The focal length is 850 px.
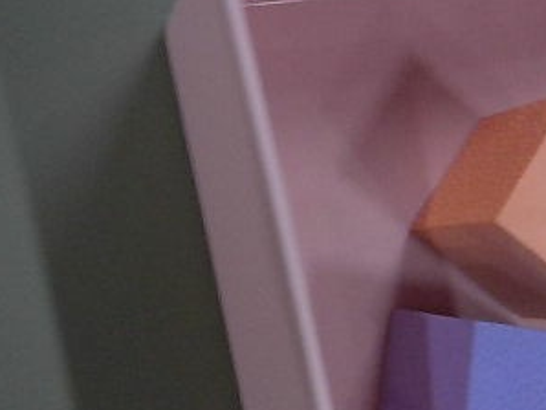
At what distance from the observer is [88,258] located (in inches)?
12.00

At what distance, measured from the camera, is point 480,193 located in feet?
1.019

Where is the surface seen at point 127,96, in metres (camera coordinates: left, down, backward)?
(0.053, -0.040, -0.311)

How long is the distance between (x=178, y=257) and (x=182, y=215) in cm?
1.6

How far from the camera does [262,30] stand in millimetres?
327

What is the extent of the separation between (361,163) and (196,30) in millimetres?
102

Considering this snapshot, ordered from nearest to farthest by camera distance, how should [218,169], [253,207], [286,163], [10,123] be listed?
[253,207] < [218,169] < [10,123] < [286,163]

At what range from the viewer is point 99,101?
308 millimetres

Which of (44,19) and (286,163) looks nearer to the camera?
(44,19)

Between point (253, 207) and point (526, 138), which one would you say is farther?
point (526, 138)

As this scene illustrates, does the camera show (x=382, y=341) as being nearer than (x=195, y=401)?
No

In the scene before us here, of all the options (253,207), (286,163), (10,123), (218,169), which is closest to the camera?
(253,207)

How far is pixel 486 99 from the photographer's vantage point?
35.9 centimetres

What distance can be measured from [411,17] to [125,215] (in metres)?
0.142

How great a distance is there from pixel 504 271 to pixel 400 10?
114mm

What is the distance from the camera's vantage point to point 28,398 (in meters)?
0.297

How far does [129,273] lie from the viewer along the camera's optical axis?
1.014ft

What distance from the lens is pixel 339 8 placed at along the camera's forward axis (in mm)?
338

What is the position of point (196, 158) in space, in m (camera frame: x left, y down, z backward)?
(0.027, -0.017, -0.306)

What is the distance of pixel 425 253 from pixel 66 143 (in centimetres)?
14.8

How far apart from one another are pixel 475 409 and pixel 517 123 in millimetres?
109

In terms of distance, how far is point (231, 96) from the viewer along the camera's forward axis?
0.781 ft

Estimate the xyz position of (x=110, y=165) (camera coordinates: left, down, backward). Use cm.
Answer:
(5.9, -1.4, -30.8)
